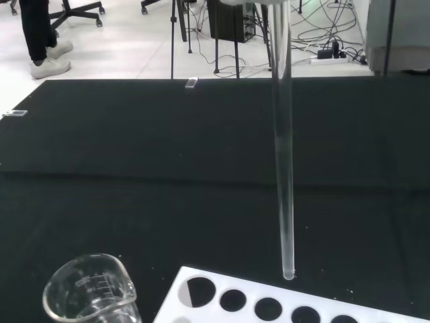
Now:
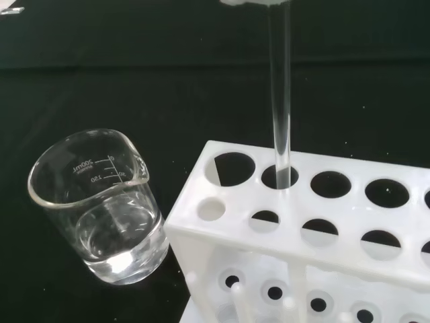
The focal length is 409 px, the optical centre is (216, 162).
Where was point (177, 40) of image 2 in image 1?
[160, 154]
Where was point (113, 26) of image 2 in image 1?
[107, 137]
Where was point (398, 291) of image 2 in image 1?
out of view
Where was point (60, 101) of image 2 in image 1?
[58, 205]
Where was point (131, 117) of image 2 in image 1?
[118, 224]
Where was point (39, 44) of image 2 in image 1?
[40, 148]
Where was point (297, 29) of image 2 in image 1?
[259, 154]
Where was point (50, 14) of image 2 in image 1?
[51, 120]
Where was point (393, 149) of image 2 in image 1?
[327, 268]
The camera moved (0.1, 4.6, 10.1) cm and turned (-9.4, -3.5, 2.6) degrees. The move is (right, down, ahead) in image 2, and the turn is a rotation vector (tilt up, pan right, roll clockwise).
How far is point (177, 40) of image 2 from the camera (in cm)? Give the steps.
In image 1: (160, 154)
Lens distortion: small
Without the rotation = (160, 154) rotated by (9.4, 3.5, -2.6) degrees = (183, 88)
Disparity in y = 88 - 40 = 48 px
Pixels from centre = 88 - 162 = -74 px
Depth = (focal length · move down - pixels from centre · move ahead) / disparity = (409 · 4.6 - (-74) · 10.1) / 48 = (1881.4 - (-747.4)) / 48 = 2628.8 / 48 = 54.8 cm
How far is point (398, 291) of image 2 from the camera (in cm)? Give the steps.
In image 1: out of view, so can't triangulate
Estimated depth ≈ 26.7 cm
